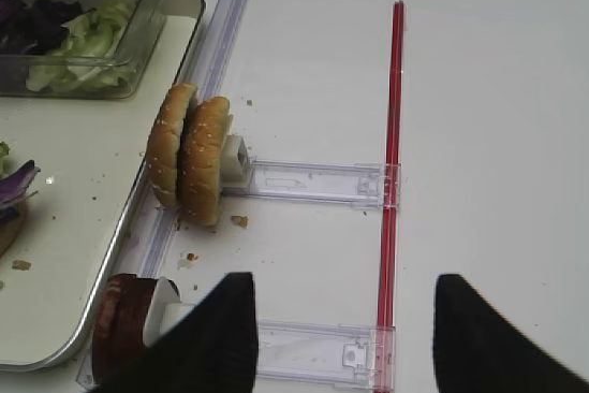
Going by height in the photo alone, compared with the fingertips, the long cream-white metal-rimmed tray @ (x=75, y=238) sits higher.
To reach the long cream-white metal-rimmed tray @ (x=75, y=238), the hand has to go left.
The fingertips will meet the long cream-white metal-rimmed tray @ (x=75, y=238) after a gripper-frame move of 19.3 cm to the left, 11.2 cm down and 23.7 cm forward.
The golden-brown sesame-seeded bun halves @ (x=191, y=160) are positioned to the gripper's left.
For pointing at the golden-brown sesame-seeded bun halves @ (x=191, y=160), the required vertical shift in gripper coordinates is down.
